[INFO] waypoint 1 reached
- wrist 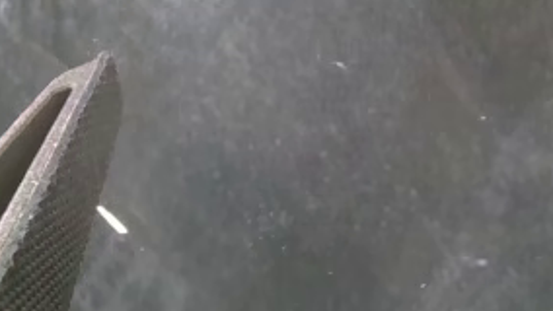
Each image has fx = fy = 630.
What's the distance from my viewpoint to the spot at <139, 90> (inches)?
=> 11.8 inches.
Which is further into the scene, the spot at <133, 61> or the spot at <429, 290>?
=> The spot at <133, 61>.
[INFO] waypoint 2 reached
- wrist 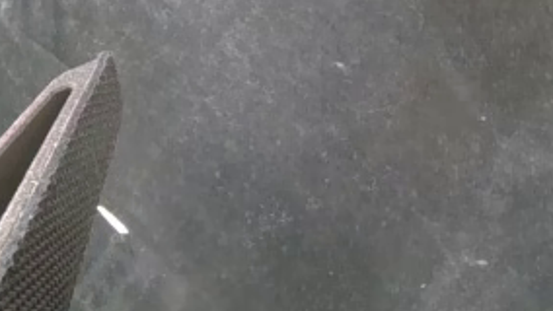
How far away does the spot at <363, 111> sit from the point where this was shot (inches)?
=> 10.2 inches.
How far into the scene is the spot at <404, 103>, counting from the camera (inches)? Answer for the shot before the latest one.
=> 9.9 inches.
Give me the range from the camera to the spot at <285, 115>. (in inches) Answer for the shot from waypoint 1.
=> 10.7 inches.
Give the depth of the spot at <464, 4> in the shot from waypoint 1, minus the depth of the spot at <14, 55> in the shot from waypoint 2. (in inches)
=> -3.6 inches.
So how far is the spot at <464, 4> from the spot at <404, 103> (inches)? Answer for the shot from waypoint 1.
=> 1.8 inches.
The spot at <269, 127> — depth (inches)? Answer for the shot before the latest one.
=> 10.8 inches.
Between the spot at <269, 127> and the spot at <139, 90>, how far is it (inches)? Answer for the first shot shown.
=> 2.7 inches.
